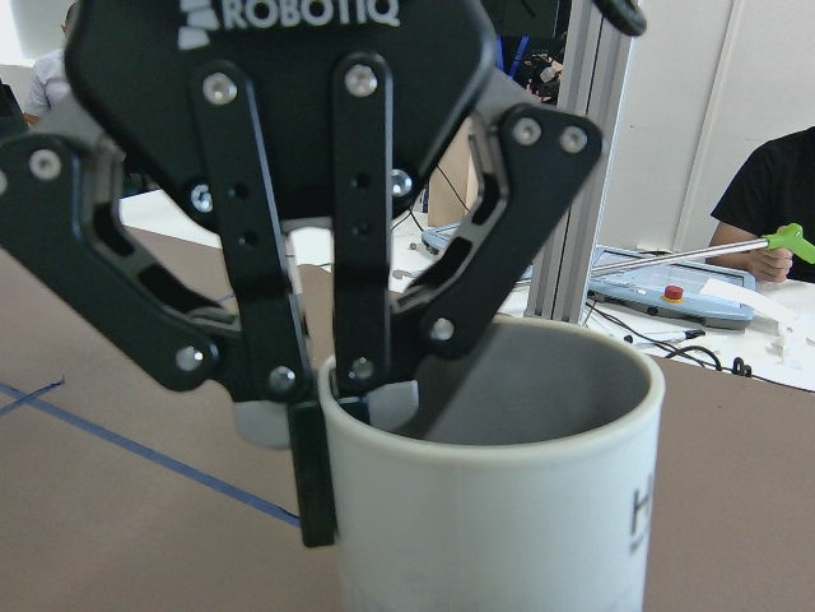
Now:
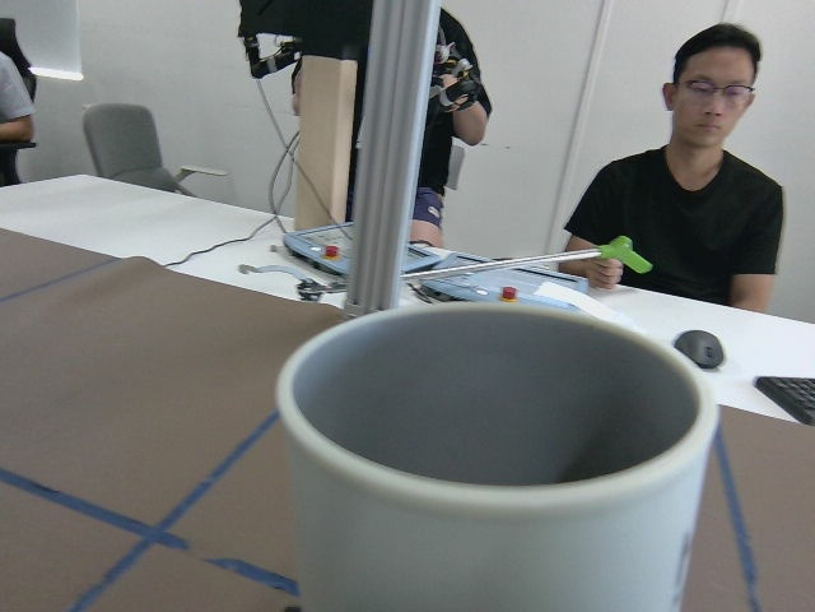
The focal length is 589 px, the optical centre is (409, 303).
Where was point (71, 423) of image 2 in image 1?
hidden
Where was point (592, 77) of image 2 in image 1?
[730, 45]
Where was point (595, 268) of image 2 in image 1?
[761, 260]
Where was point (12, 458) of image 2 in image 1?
[253, 482]
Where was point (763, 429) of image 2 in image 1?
out of view
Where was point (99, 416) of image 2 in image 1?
hidden
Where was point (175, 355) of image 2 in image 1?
hidden
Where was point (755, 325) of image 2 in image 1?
out of view
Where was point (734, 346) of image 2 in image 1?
out of view
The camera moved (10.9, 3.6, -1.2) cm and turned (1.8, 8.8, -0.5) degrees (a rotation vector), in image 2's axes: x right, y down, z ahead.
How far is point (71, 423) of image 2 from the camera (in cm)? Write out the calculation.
Match in image 1: hidden, so can't triangulate
Depth by eye ≈ 48.9 cm
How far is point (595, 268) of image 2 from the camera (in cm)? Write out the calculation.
Match in image 1: (761, 260)
Lens distortion: small
Without the rotation = (761, 260) rotated by (-1.8, -8.8, 0.5) degrees = (648, 284)
Disparity in x = 648 - 595 = 53 px
Pixels from centre = 648 - 409 = 239 px
Depth = (focal length * move right - pixels from centre * move ahead) / disparity = (589 * 10.9 - 239 * (-1.2)) / 53 = (6420.1 - (-286.8)) / 53 = 6706.9 / 53 = 126.5 cm
